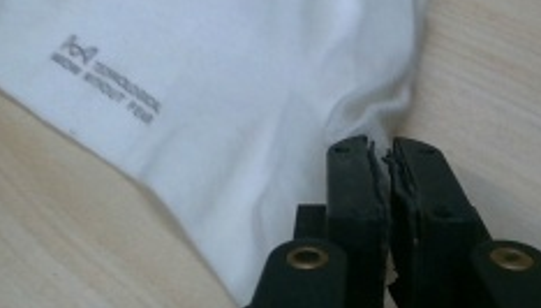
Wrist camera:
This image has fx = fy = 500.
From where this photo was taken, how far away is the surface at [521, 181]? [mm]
114 millimeters.
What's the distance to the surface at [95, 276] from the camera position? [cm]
13.5 centimeters.
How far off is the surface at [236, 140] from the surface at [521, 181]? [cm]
7.3 centimeters.
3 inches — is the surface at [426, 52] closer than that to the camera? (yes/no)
No.
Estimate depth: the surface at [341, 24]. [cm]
13.9 centimeters.
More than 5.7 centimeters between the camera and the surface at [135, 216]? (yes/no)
Yes.
